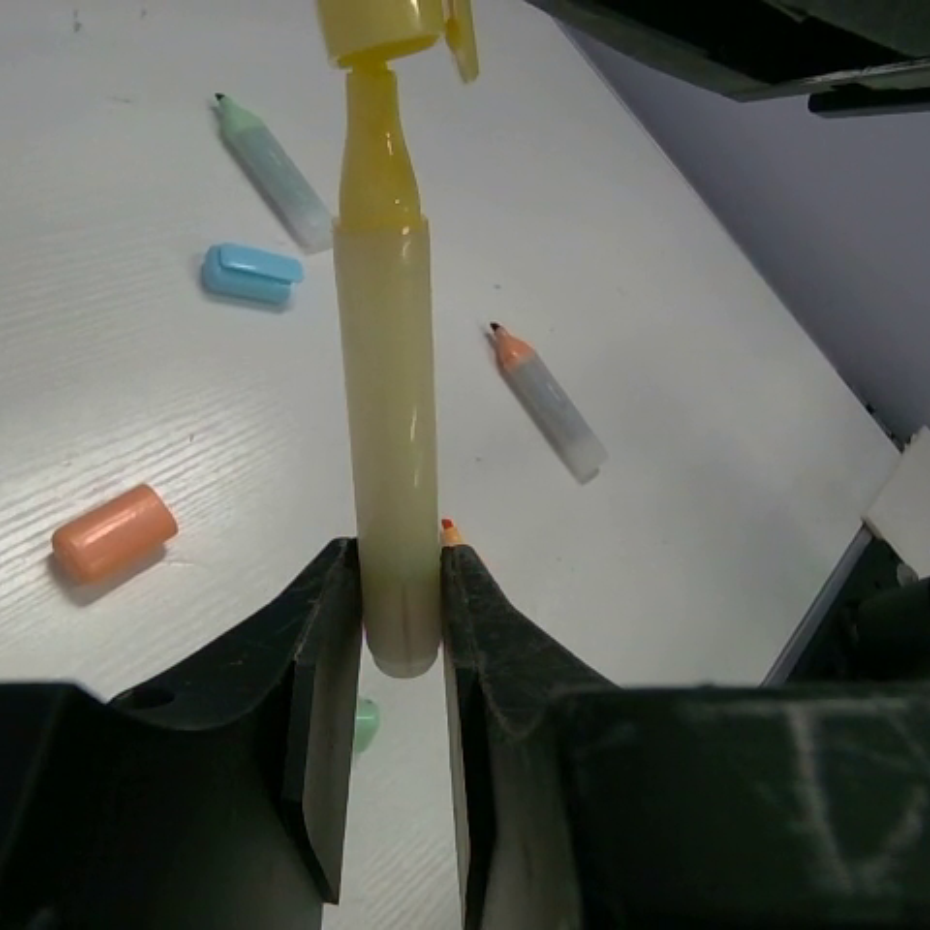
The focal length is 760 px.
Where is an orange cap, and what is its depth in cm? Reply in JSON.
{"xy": [126, 527], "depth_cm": 27.4}
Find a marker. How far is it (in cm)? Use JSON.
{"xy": [527, 376], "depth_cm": 43.3}
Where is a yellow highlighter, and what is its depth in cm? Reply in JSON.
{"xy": [380, 241], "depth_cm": 10.5}
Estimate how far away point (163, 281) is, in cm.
35.0
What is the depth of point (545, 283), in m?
0.50
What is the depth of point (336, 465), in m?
0.35
